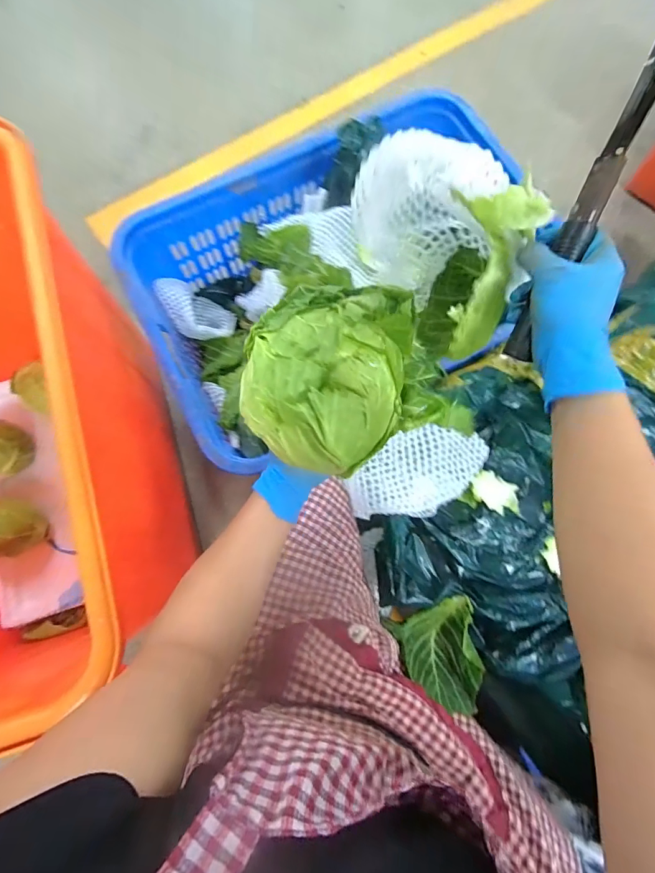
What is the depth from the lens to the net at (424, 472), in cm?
57.4
